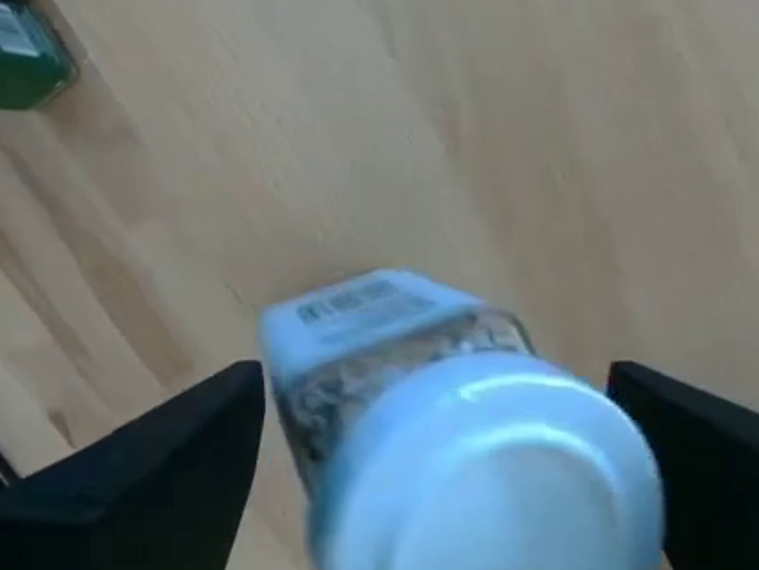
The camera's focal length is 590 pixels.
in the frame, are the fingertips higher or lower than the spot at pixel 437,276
lower
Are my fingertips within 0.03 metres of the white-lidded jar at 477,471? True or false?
false
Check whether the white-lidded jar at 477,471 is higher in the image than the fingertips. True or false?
false
